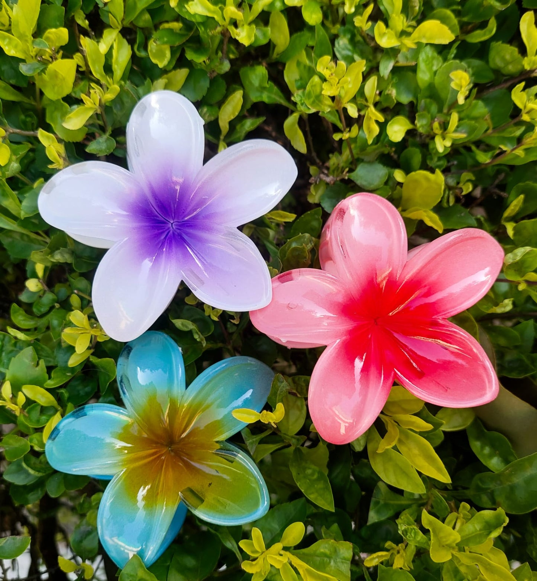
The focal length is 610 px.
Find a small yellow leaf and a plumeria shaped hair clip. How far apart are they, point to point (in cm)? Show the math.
Small yellow leaf: at (39, 396), depth ≈ 20.7 cm
Plumeria shaped hair clip: at (171, 216), depth ≈ 19.6 cm
Difference across the image ≈ 7.5 cm
Depth difference = 20.7 - 19.6 = 1.1 cm
Total distance = √(difference across the image² + depth difference²) = √(7.5² + 1.1²) = 7.6 cm
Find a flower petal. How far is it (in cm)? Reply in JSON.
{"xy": [165, 146], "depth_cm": 19.2}
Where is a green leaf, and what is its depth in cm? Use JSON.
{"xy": [392, 466], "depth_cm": 20.7}
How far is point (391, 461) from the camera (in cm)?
20.8
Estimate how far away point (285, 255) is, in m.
0.205
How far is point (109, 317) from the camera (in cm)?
18.7
